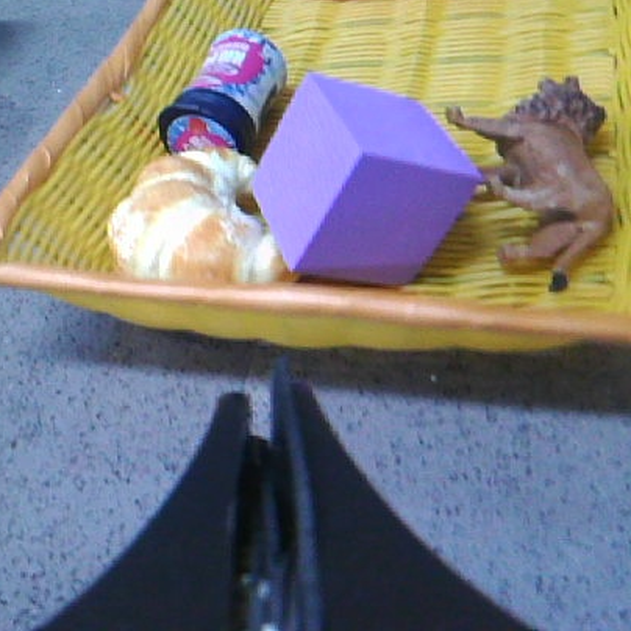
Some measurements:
the croissant z-depth	31.0 centimetres
the purple block measured width	8.2 centimetres
distance camera to the brown toy animal	32.3 centimetres
the purple block camera depth	27.9 centimetres
